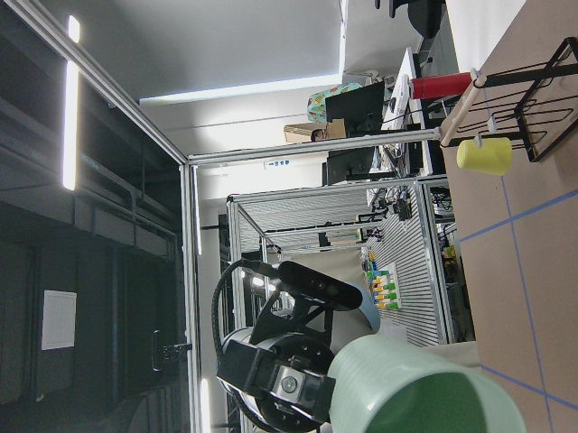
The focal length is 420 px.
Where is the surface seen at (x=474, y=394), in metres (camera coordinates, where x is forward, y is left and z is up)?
(0.194, -0.087, -0.084)

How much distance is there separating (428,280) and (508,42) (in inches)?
52.38

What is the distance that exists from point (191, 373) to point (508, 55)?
133.2 cm

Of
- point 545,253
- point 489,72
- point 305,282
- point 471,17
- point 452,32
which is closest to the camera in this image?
point 305,282

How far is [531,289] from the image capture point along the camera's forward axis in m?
0.941

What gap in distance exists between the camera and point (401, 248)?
2562 mm

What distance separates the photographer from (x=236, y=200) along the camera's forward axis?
7.550 feet

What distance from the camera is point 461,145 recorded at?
0.831 m

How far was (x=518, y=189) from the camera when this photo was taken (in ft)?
3.106

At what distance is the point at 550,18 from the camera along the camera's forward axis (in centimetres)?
75.7

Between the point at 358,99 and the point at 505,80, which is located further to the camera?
the point at 358,99

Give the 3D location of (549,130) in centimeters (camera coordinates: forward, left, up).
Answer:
(79.6, -49.9, 16.2)

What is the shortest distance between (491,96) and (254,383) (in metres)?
1.034

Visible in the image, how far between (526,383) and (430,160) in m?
1.259

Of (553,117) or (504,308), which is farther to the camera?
(504,308)

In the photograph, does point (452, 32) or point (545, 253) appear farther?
point (452, 32)

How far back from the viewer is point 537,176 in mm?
862

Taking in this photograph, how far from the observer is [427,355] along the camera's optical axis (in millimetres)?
187

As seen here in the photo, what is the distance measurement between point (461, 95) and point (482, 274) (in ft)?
1.860

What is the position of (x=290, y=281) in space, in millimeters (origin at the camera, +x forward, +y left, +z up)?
(369, -1, -59)

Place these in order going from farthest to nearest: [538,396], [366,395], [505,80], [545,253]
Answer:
[538,396] > [545,253] > [505,80] > [366,395]

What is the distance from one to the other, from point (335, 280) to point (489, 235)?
3.007 ft

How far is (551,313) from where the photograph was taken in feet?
2.841
